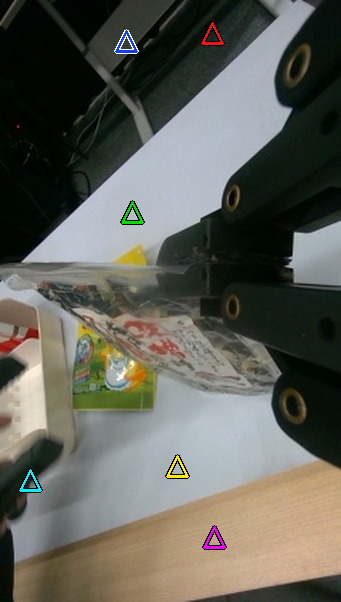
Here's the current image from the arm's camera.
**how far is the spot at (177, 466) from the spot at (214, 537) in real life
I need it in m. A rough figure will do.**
Best guess: 0.07 metres.

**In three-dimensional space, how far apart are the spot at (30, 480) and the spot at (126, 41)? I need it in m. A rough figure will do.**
Roughly 1.83 metres.

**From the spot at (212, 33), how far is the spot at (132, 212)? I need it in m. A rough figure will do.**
Around 1.62 metres, point to point.

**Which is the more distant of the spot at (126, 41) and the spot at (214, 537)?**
I think the spot at (126, 41).

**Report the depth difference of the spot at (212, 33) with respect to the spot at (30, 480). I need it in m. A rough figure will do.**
About 1.34 metres further away.

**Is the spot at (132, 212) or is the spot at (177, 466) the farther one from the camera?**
I'd go with the spot at (132, 212).

